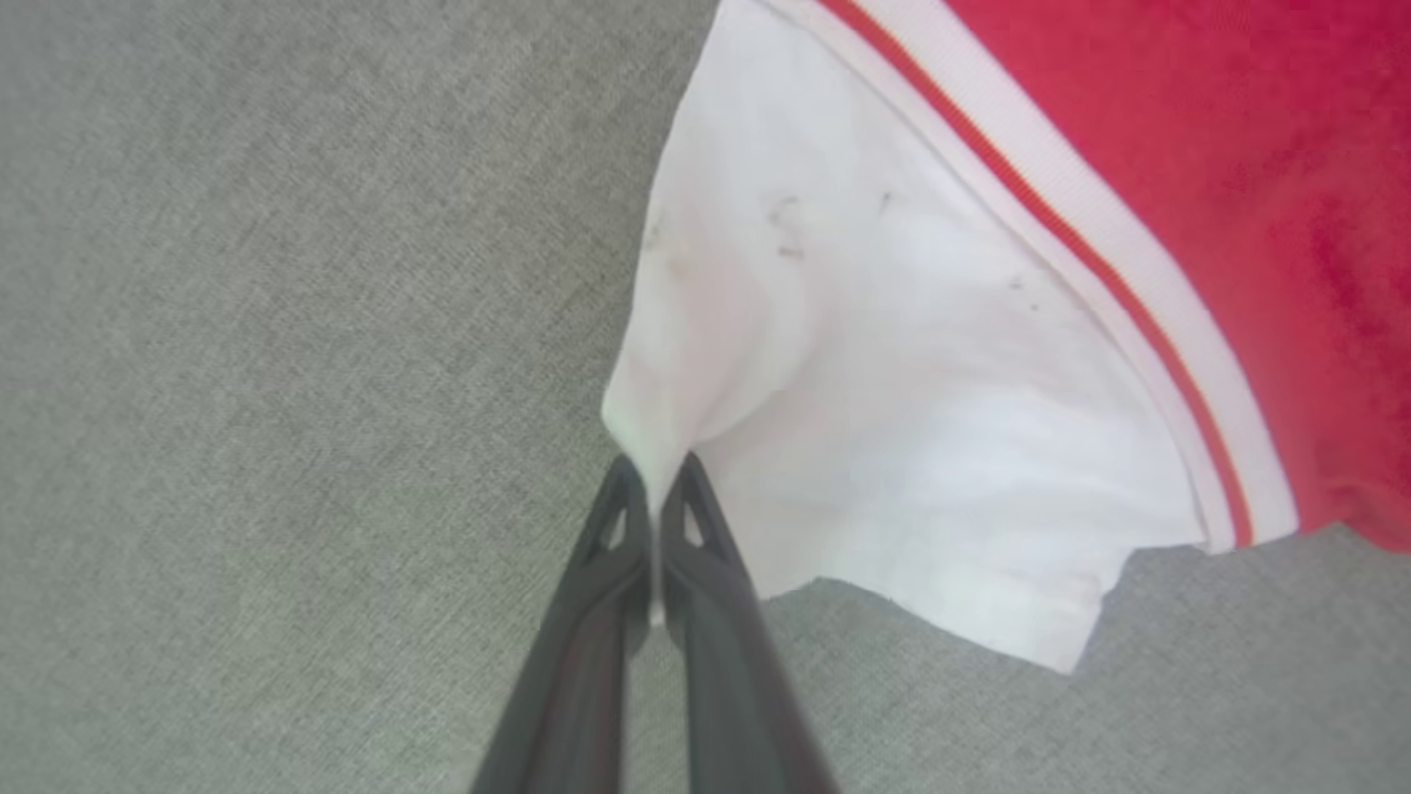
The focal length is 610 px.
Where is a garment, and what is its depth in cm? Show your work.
Location: (947, 366)
Endpoints: (990, 647), (1144, 59)
Size in pixels = √((1144 - 990)² + (647 - 59)²) = 608 px
True size ≈ 13.2 cm
Depth = focal length × true size / size in pixels = 610 × 13.2 / 608 = 13.2 cm
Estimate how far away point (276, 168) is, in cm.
14.0
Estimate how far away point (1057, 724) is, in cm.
14.3
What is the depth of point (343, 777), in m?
0.158
